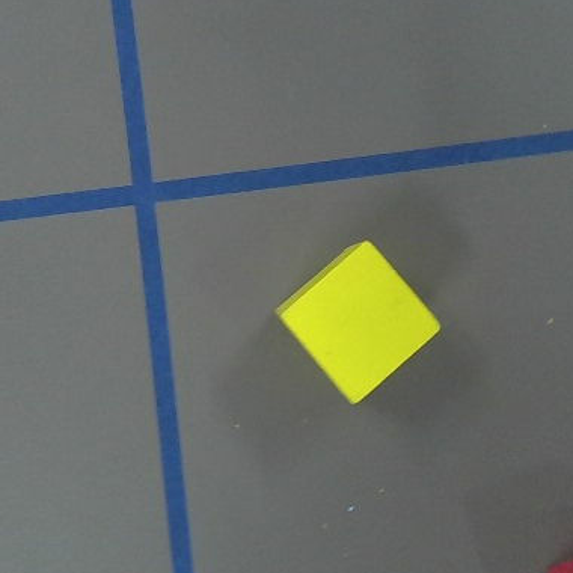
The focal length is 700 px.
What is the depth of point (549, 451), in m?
0.344
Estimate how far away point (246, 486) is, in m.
0.342
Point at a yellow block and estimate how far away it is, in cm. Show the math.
Pixel: (359, 321)
Endpoints: (318, 272), (398, 365)
Size in the image = sqrt((398 - 318)**2 + (365 - 272)**2) = 123 px
Real size ~ 5.1 cm
Distance from the camera = focal length * real size / size in the image = 700 * 5.1 / 123 = 29.0 cm
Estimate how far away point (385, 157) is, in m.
0.344
